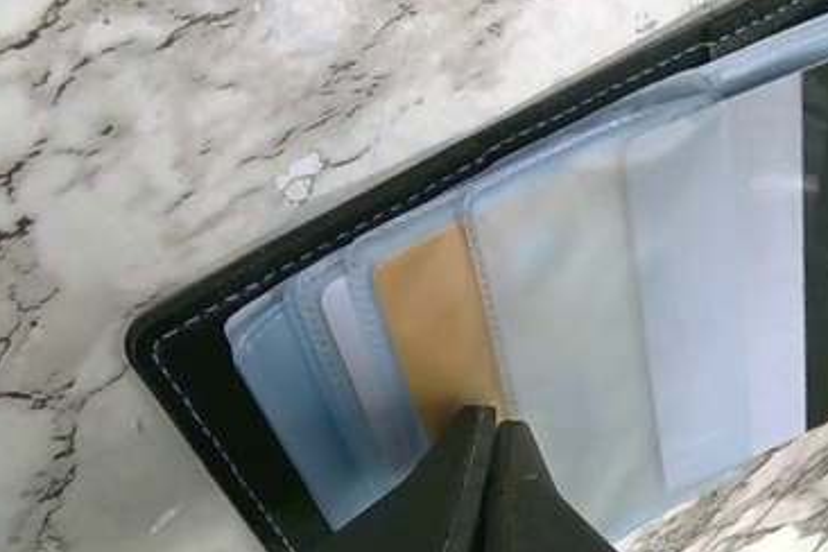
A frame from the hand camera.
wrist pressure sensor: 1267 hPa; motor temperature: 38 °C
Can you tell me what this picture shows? A black stitched wallet or card holder with clear plastic sleeves holding a few cards lies on a marble-patterned surface, with dark gripper jaws reaching in from the bottom.
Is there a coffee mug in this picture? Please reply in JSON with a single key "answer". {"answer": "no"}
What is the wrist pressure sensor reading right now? 1267 hPa
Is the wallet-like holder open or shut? It is open, with its clear plastic sleeves showing.
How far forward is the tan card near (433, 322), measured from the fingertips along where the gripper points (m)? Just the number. 0.009
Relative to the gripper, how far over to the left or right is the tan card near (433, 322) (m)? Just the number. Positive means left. 0.008
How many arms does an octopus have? An octopus has eight arms.
